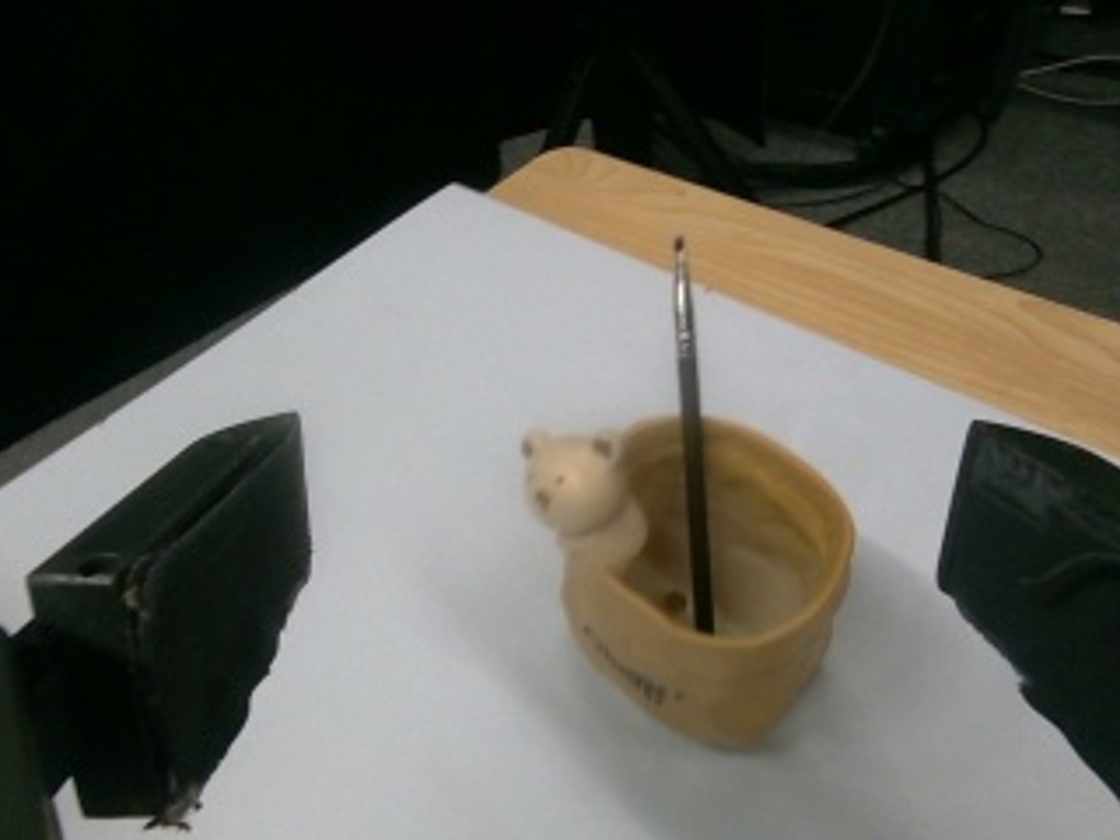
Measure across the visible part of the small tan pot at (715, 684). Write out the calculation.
True size ≈ 8.9 cm
Edge pixels: (647, 712), (771, 442)
Size in pixels = √((771 - 647)² + (712 - 442)²) = 297 px
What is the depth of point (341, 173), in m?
1.127
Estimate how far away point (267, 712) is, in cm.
26.8
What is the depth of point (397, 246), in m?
0.448
